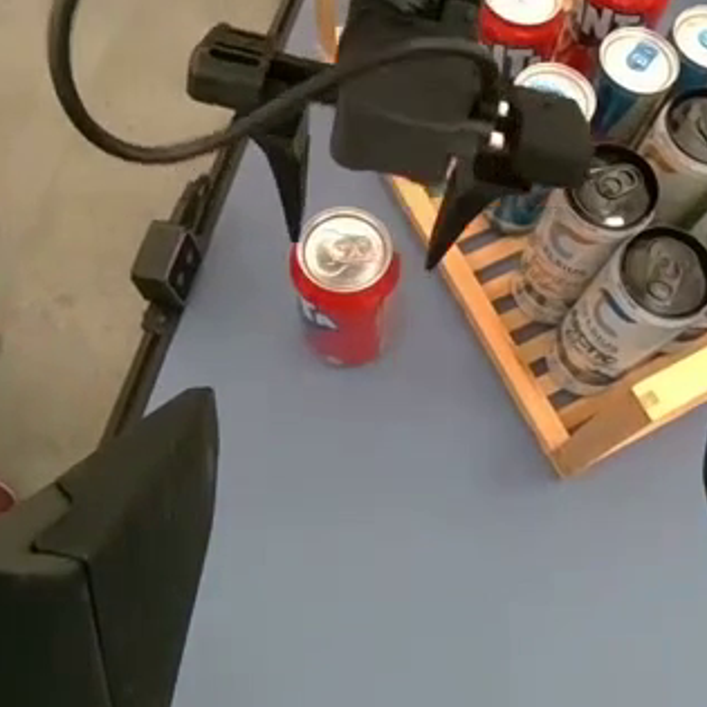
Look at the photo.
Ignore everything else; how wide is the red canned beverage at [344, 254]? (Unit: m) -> approximately 0.057 m
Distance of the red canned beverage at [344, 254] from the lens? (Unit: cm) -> approximately 41.0 cm
